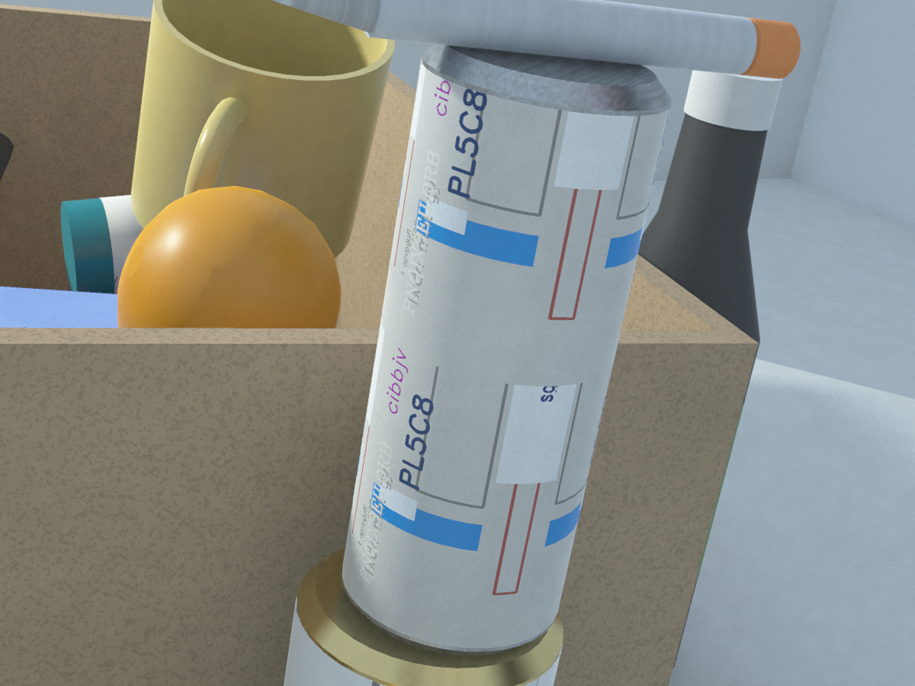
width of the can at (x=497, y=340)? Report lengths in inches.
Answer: Around 2.0 inches.
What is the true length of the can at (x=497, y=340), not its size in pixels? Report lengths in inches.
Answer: Around 5.3 inches.
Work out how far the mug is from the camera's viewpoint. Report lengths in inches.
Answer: Around 20.0 inches.
